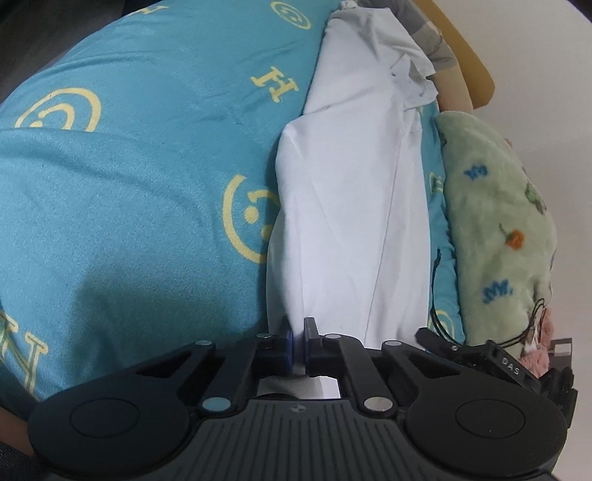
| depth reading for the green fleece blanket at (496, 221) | 412 mm |
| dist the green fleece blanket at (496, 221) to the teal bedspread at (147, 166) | 531 mm |
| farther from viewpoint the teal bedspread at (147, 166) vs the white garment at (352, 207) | The white garment |
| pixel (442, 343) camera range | 213 mm |
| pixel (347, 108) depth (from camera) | 258 mm |
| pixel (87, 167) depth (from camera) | 127 mm |
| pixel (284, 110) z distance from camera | 236 mm |
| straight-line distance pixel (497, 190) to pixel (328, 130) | 400 mm |
